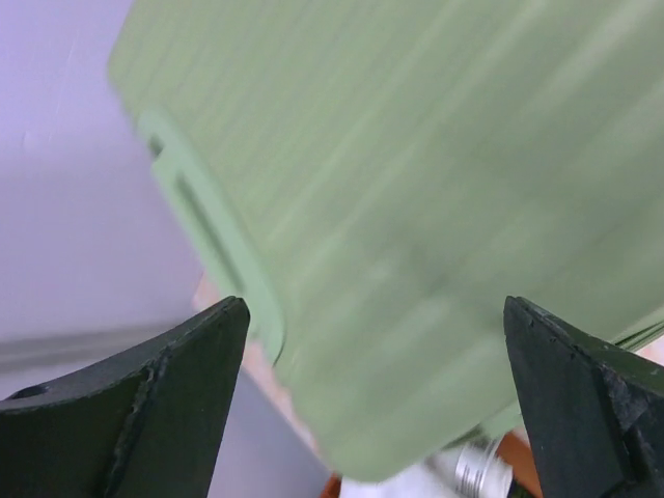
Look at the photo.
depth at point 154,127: 34 centimetres
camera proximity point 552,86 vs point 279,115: point 552,86
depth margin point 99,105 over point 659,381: 41 centimetres
